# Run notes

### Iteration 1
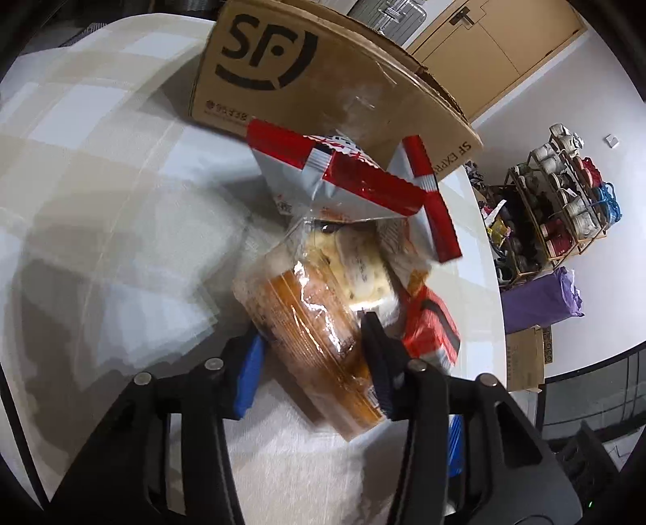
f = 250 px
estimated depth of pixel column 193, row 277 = 13.2 cm

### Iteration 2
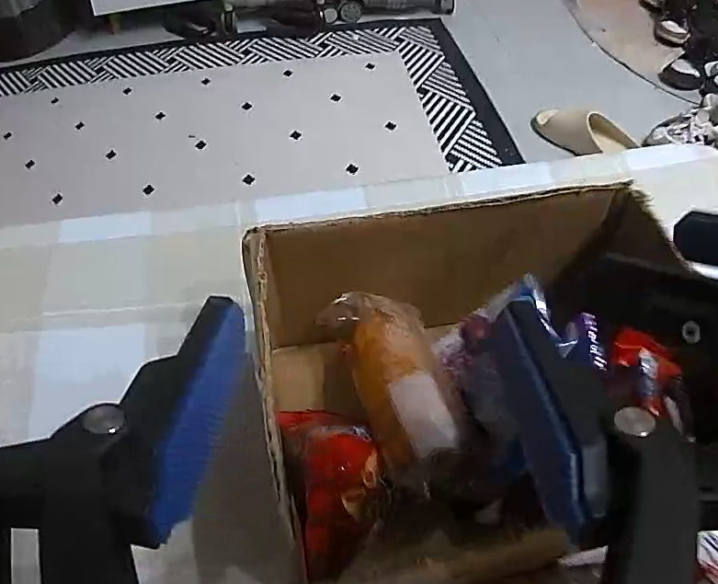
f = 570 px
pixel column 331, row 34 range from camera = 166.2 cm
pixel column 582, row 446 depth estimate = 8.6 cm
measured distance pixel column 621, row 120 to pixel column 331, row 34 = 94.3 cm
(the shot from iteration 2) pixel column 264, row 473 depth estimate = 30.7 cm
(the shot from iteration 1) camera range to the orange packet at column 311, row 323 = 10.7 cm
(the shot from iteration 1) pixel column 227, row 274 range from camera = 14.2 cm
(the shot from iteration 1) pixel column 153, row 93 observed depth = 16.0 cm
